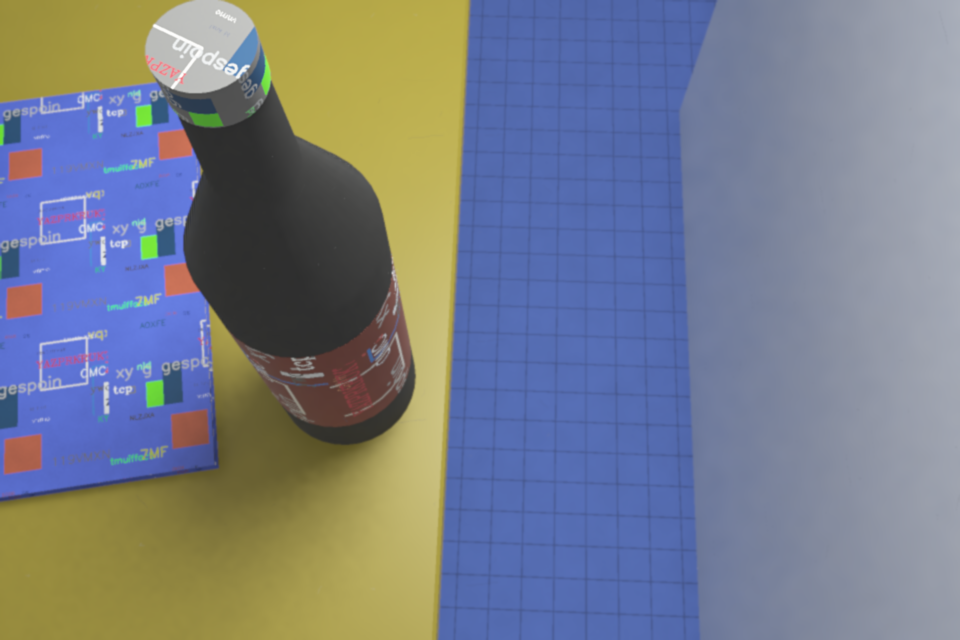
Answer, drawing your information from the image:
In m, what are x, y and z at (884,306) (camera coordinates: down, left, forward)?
(-0.011, -0.322, 0.775)

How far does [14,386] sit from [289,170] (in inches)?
12.06

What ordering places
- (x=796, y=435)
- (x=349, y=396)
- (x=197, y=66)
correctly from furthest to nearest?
(x=796, y=435), (x=349, y=396), (x=197, y=66)

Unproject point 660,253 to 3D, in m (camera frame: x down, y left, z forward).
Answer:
(-0.110, -0.298, 1.608)

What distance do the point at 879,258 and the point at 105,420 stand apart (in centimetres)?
59.7

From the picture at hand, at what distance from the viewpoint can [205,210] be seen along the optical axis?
0.328m

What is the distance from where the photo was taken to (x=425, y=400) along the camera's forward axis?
0.538 m

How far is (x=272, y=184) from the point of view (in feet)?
1.005

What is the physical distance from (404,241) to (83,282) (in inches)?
7.22

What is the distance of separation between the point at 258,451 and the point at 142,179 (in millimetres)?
180

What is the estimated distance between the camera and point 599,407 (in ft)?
4.975

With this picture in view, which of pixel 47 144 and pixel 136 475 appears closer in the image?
pixel 136 475

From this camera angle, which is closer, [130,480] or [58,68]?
[130,480]

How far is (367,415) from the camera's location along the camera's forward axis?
1.599 ft

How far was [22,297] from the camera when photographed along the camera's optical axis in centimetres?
55.0

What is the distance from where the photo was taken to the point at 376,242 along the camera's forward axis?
1.188ft

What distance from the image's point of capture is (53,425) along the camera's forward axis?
0.524 metres
